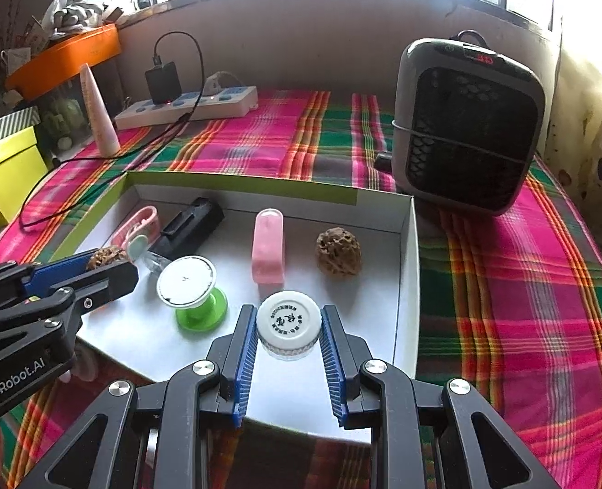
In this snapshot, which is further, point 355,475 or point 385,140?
point 385,140

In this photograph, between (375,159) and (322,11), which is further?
(322,11)

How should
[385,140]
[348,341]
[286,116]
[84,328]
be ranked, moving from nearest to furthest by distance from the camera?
[348,341] < [84,328] < [385,140] < [286,116]

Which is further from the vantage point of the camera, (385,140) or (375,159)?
(385,140)

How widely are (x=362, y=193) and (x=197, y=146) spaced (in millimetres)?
215

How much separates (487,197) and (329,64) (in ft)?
1.282

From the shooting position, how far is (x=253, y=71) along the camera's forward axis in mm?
458

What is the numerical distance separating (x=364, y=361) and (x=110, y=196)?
23.2cm

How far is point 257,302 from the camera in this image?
0.165 m

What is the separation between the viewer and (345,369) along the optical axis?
7.8 cm

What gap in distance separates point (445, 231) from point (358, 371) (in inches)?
6.31

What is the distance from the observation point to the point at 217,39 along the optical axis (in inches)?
16.30

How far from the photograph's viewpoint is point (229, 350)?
87 mm

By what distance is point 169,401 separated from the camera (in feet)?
0.198

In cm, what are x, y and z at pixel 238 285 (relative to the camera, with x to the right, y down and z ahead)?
(-3.9, 2.6, 17.4)

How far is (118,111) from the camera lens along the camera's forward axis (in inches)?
18.78

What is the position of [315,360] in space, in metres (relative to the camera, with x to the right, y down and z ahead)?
(0.008, 0.061, 0.140)

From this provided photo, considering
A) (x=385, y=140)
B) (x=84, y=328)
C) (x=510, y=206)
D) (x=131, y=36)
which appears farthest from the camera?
(x=131, y=36)

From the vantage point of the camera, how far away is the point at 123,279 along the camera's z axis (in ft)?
0.411

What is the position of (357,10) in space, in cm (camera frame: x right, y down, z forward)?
(10.4, -39.9, 35.1)

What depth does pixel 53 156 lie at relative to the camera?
0.358m

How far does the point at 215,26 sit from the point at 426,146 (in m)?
0.472
